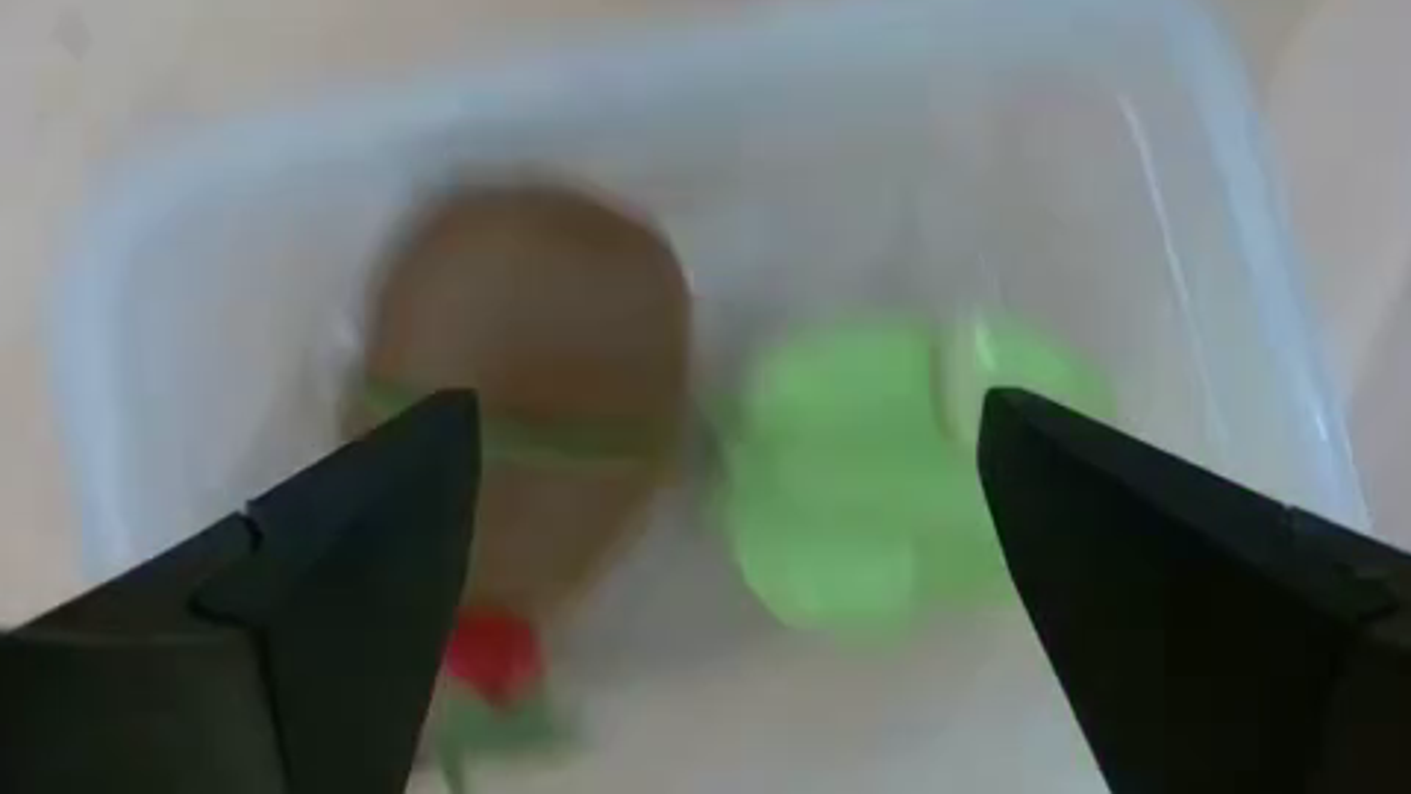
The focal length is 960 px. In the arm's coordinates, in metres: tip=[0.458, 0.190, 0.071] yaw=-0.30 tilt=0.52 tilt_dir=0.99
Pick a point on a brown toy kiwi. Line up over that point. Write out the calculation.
Brown toy kiwi: at (533, 304)
Going straight down, the gripper lands at: (694, 434)
Error right in the picture ≈ -0.023 m
Error up in the picture ≈ 0.018 m
Picture right, in the arm's axes = (cos(yaw), sin(yaw)) = (cos(-0.30), sin(-0.30)) = (0.955, -0.296)
Picture up, in the arm's axes = (-sin(yaw), cos(yaw)) = (0.296, 0.955)
Move = error right · picture right + error up · picture up = -0.023 · (0.955, -0.296) + 0.018 · (0.296, 0.955) = (-0.017, 0.024) m
New position = tip + move = (0.458, 0.190) + (-0.017, 0.024) = (0.441, 0.214) m
Length of the move = √((-0.017)² + 0.024²) = 0.029 m
Lined up before the move (within 0.02 m)? 0.029 ≥ 0.02, so no
